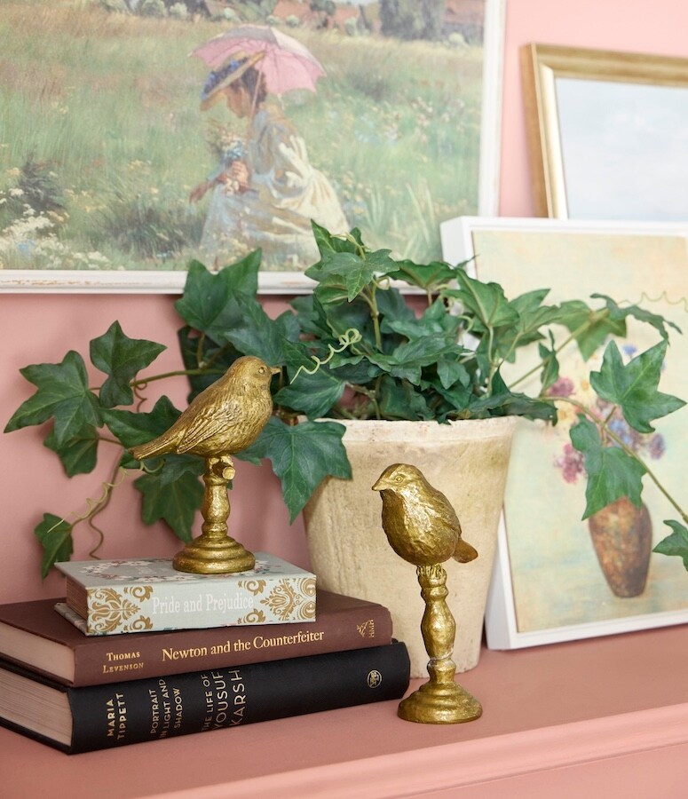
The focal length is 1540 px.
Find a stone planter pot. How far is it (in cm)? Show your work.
Pixel: (366, 540)
Edges: (412, 675), (433, 423)
Apparent span = sqrt((433 - 412)**2 + (675 - 423)**2) = 253 px
Actual span ~ 20.9 cm
Depth = focal length * actual span / apparent span = 1540 * 20.9 / 253 = 127.2 cm
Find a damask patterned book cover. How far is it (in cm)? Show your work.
Pixel: (186, 595)
Edges: (66, 593), (314, 595)
Apparent span = sqrt((314 - 66)**2 + (595 - 593)**2) = 248 px
Actual span ~ 18.7 cm
Depth = focal length * actual span / apparent span = 1540 * 18.7 / 248 = 116.1 cm
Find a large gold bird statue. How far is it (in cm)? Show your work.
Pixel: (428, 552)
Edges: (410, 465), (447, 723)
Apparent span = sqrt((447 - 410)**2 + (723 - 465)**2) = 261 px
Actual span ~ 19.7 cm
Depth = focal length * actual span / apparent span = 1540 * 19.7 / 261 = 116.2 cm
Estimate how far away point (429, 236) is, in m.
1.470
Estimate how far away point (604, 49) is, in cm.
155.6
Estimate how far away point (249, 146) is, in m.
1.384
